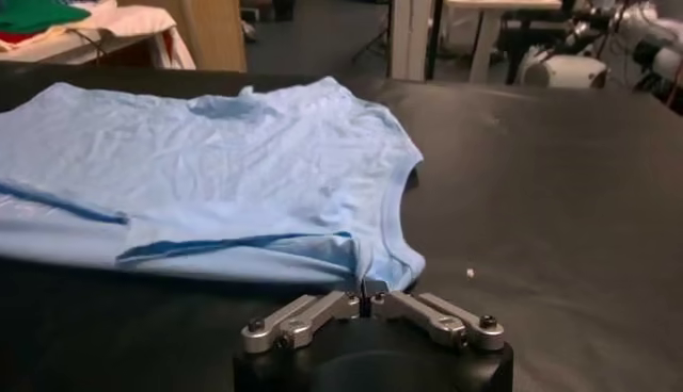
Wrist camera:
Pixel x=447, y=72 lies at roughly 2.953 meters from the camera.
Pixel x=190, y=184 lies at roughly 0.342 meters from the camera.
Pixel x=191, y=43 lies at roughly 2.126 meters from the camera.
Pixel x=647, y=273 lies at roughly 0.264 meters from the camera.
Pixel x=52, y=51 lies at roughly 0.798 meters from the camera.
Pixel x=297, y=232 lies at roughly 0.258 meters from the camera.
